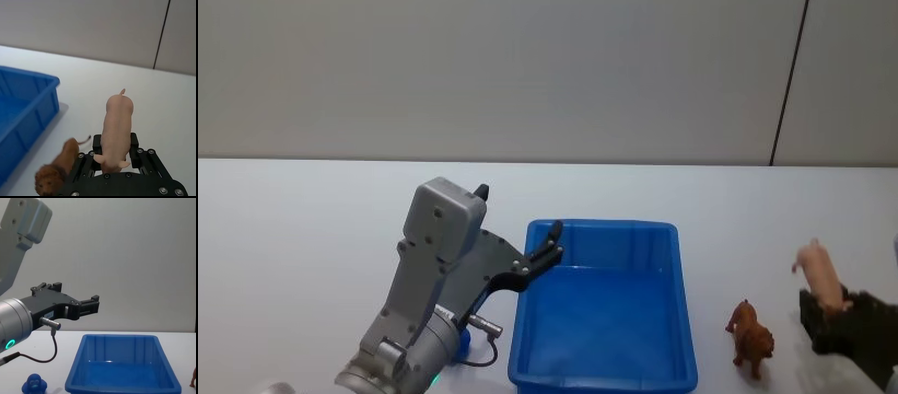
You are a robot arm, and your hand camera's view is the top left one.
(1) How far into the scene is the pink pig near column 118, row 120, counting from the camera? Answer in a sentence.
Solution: The depth of the pink pig near column 118, row 120 is 15.9 cm.
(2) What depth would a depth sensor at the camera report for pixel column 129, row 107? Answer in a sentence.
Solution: The picture puts pixel column 129, row 107 at a depth of 16.8 cm.
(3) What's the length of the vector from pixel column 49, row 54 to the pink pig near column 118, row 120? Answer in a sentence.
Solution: Measured point to point, pixel column 49, row 54 and the pink pig near column 118, row 120 are 46.1 cm apart.
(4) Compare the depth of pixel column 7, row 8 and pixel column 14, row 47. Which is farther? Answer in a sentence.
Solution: Between pixel column 7, row 8 and pixel column 14, row 47, the one lying at greater depth is pixel column 14, row 47.
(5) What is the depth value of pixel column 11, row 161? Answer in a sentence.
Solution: In camera coordinates, pixel column 11, row 161 has a depth of 22.9 cm.
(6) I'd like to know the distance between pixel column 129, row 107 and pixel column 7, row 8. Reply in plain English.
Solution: Straight-line distance, pixel column 129, row 107 to pixel column 7, row 8: 54.2 cm.
